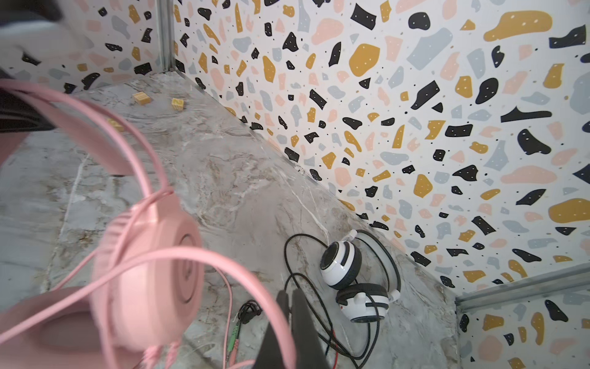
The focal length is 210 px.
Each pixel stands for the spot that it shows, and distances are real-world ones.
Straight-line distance, the point at 371,145 to the point at 370,310: 356 millimetres.
The point at 370,310 sits 390 millimetres from the camera.
The distance from the camera to the point at 213,78 is 685 millimetres.
